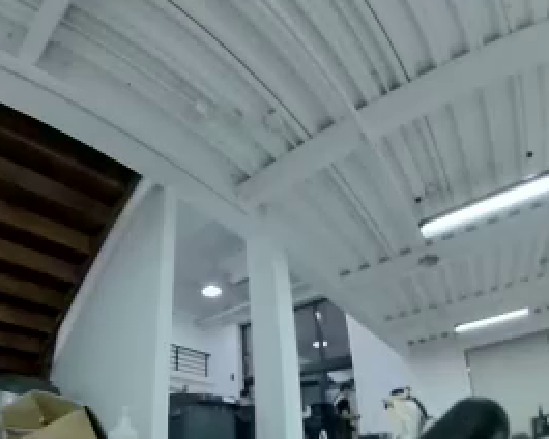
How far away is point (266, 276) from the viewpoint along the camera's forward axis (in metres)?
2.434

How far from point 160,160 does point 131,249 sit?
65.6 cm

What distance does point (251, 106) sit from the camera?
2.120 metres

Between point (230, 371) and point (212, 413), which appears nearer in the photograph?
point (212, 413)

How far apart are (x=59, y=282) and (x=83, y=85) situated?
1.501 meters

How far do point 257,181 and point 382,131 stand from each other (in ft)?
3.031

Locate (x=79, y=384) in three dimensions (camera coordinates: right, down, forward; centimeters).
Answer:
(-138.9, 113.3, 172.6)

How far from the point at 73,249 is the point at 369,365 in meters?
6.541

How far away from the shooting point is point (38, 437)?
23.29 inches

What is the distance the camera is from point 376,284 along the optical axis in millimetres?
4298

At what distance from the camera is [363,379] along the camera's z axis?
639.5cm

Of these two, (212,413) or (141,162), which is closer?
(212,413)

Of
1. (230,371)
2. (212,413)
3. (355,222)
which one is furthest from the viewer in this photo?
(230,371)

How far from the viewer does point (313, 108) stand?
7.296ft

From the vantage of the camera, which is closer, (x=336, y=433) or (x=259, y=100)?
(x=259, y=100)

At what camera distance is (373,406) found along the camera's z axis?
594.2cm

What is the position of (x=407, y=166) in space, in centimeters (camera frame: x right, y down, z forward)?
(106.7, -45.6, 270.6)

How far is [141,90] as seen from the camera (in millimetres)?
1845

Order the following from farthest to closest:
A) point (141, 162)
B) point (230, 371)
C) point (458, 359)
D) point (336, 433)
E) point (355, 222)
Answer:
point (230, 371) > point (458, 359) > point (355, 222) > point (336, 433) > point (141, 162)

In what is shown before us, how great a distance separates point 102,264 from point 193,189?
100.0cm

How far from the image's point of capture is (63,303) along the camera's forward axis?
2091 millimetres

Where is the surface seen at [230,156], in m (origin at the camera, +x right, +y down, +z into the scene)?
(-0.305, -0.469, 2.404)

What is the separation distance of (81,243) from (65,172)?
0.545 metres
